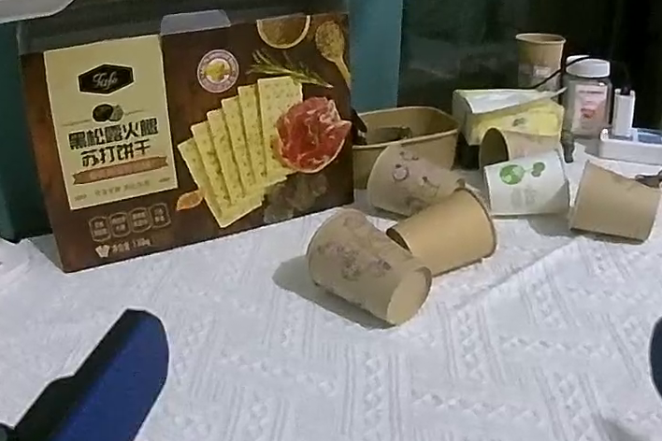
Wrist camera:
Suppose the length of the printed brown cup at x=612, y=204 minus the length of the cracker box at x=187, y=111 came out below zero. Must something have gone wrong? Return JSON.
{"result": "no"}
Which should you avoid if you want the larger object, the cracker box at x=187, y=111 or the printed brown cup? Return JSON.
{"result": "the printed brown cup"}
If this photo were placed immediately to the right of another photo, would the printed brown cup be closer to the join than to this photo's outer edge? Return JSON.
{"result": "no"}
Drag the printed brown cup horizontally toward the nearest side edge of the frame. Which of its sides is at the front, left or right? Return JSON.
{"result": "right"}
